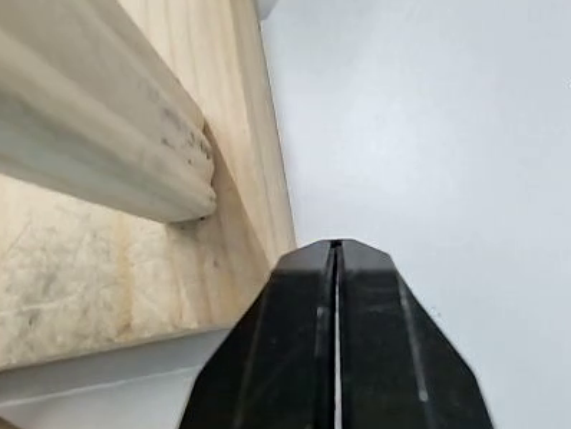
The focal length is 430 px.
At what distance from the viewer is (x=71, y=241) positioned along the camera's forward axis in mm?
135

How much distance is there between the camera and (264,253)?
0.390 feet

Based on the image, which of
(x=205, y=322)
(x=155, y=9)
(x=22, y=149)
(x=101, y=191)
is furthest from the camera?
(x=155, y=9)

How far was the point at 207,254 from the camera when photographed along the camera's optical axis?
12.2 cm

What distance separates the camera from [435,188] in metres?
0.138

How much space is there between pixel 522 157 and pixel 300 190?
7.4 cm

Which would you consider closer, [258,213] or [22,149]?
[22,149]

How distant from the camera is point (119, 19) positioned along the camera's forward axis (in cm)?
8.5

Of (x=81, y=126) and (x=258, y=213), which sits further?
(x=258, y=213)

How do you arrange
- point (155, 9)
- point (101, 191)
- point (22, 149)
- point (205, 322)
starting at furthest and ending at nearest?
point (155, 9) > point (205, 322) > point (101, 191) > point (22, 149)

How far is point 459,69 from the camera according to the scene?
5.72 inches

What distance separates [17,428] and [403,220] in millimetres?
152

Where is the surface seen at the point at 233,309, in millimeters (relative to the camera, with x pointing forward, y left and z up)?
(116, 14, -25)

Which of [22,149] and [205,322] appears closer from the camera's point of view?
[22,149]

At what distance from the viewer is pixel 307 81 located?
163 millimetres

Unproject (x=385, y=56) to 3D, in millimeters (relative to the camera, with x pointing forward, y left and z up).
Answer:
(155, -36, 57)

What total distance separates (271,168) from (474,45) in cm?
8.2

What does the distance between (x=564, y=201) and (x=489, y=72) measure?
0.164 feet

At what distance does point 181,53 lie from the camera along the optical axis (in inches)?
5.56

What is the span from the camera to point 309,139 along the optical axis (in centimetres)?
15.6

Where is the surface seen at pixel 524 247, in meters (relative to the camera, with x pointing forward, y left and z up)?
(0.125, -0.073, -0.010)

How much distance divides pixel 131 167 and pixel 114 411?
10.4cm
